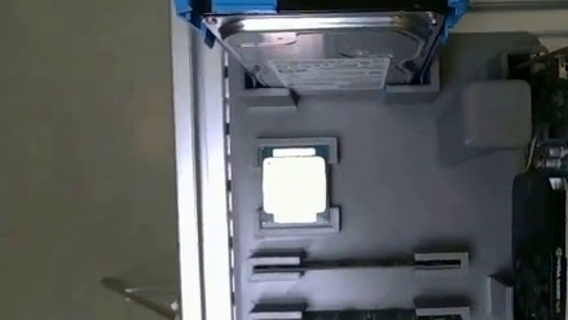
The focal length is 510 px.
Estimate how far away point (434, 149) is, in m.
0.349
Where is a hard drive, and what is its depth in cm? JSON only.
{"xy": [312, 31], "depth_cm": 21.4}
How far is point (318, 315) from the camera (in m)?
0.345
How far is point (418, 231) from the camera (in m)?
0.350
